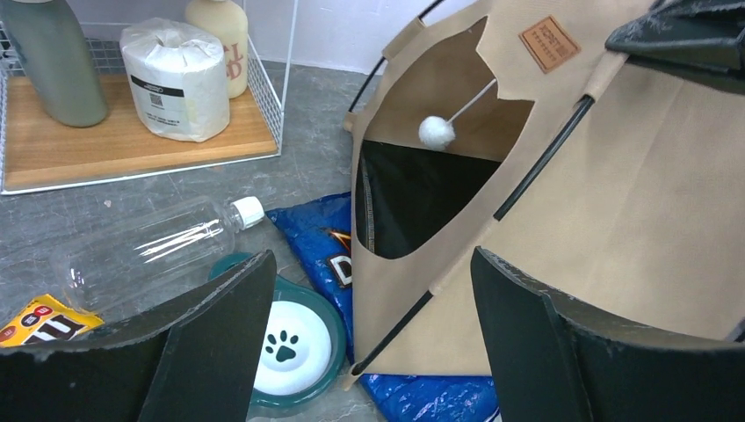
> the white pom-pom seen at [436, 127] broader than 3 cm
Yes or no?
yes
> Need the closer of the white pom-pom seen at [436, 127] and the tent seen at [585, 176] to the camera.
the tent
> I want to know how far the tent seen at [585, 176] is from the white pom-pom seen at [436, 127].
21.4 cm
